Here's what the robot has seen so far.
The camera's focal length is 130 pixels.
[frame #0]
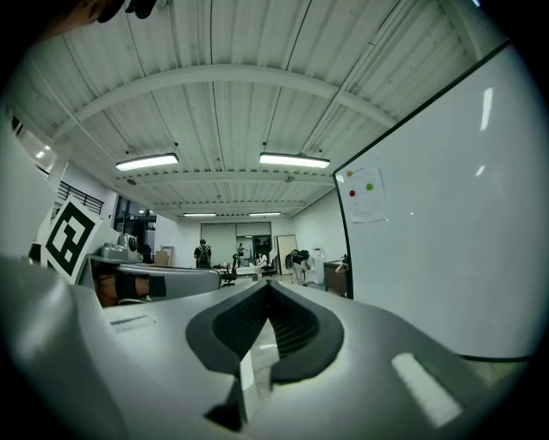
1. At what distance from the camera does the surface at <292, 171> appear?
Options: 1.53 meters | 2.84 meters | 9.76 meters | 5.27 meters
2.84 meters
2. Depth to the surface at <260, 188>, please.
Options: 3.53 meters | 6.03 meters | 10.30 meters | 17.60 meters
3.53 meters
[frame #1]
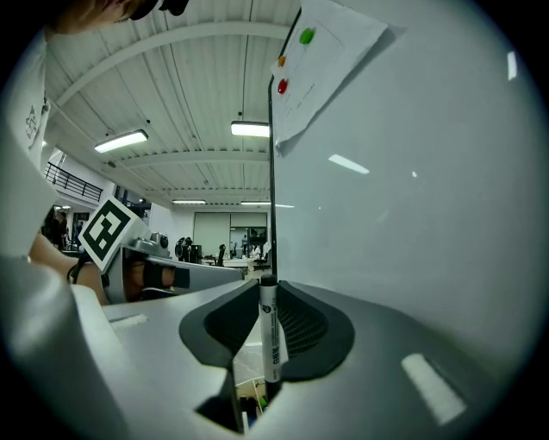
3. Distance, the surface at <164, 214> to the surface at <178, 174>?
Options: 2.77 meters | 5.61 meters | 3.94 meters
2.77 meters
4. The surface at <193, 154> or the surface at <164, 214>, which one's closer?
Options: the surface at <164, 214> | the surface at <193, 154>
the surface at <193, 154>
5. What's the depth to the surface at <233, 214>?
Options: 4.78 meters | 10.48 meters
4.78 meters
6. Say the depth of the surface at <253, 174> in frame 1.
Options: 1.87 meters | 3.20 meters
3.20 meters
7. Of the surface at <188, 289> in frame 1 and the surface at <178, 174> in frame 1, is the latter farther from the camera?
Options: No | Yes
Yes
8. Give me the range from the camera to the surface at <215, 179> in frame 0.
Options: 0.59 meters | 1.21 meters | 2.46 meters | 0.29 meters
2.46 meters
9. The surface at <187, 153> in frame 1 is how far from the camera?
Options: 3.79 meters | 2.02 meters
2.02 meters
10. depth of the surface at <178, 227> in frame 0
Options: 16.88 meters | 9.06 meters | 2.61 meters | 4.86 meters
4.86 meters
